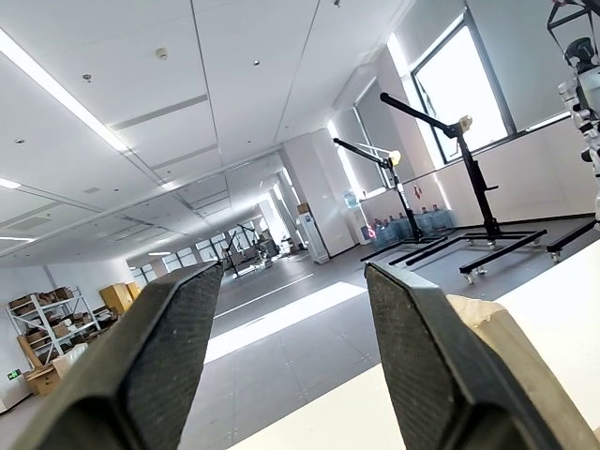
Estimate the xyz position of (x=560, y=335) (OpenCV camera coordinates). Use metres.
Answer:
(0.381, 0.131, 0.415)

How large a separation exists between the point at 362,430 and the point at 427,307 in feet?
1.384

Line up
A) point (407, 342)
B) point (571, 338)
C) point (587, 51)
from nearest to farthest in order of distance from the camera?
point (407, 342) → point (571, 338) → point (587, 51)

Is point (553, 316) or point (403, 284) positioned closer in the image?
point (403, 284)

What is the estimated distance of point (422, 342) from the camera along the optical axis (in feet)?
0.208

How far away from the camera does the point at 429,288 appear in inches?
2.87

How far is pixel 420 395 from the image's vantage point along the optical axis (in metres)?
0.065

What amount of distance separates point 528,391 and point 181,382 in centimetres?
14.6

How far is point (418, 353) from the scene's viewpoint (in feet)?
0.214

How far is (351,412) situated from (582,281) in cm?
47.8

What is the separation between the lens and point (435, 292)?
7.2cm

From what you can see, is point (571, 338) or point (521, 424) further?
point (571, 338)

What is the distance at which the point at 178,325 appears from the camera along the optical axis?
0.070 m

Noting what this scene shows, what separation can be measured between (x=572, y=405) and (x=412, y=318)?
0.427 ft

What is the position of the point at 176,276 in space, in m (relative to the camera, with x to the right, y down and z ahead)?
(-0.033, 0.008, 0.077)

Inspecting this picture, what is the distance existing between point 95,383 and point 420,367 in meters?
0.064

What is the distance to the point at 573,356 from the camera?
1.211 feet

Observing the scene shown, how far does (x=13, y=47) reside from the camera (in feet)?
5.696

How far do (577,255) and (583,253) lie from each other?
0.033ft

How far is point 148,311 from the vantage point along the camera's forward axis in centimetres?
6.3

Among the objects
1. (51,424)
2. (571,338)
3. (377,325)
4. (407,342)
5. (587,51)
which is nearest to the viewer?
(51,424)

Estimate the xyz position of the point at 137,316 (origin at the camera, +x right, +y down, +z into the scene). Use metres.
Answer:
(-0.035, 0.015, 0.062)
